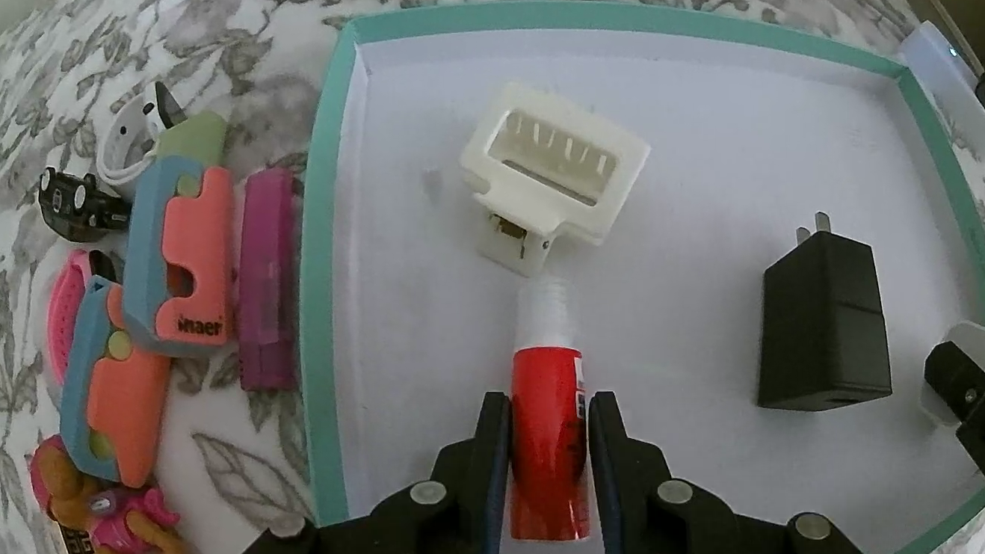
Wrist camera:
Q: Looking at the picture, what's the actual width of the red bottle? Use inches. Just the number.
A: 0.7
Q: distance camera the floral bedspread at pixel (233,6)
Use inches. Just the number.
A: 6.9
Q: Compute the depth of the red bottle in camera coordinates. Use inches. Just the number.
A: 3.8
